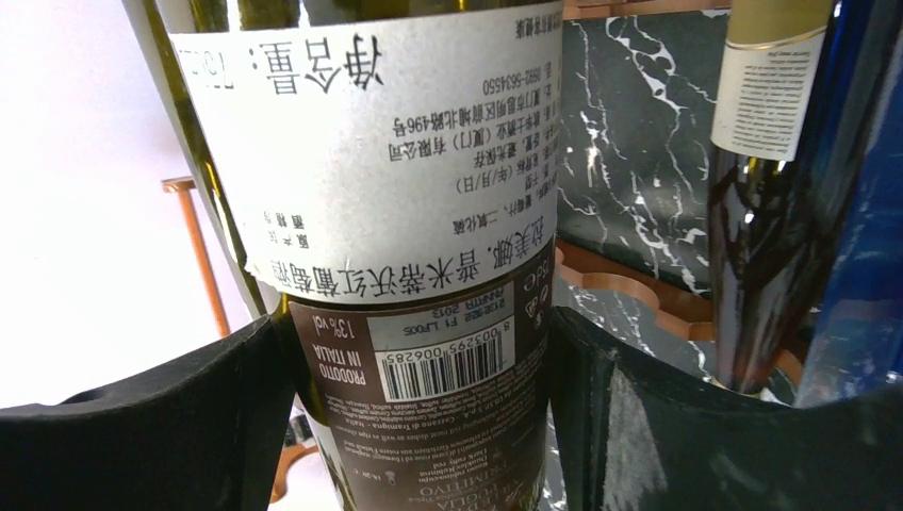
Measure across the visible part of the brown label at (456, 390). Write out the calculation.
Real span: about 5.3 cm
Edges: (324, 419), (545, 372)
Span in the image = sqrt((545 - 324)^2 + (419 - 372)^2) = 226 px
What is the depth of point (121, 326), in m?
0.781
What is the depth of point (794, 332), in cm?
26.4
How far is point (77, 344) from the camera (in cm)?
74.8
